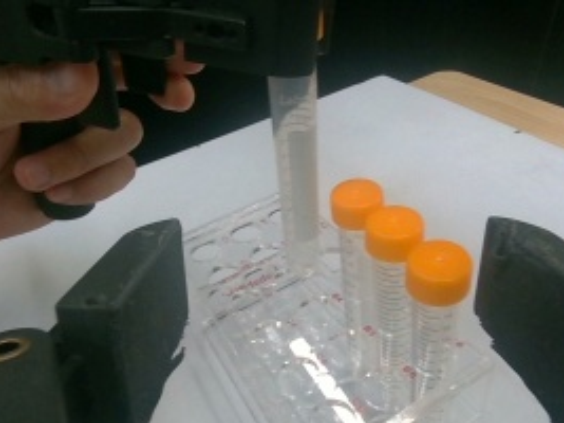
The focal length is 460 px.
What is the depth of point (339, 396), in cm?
17.5
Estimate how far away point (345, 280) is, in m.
0.206
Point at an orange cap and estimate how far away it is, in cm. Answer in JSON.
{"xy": [438, 263], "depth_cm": 14.5}
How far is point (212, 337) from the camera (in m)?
0.292
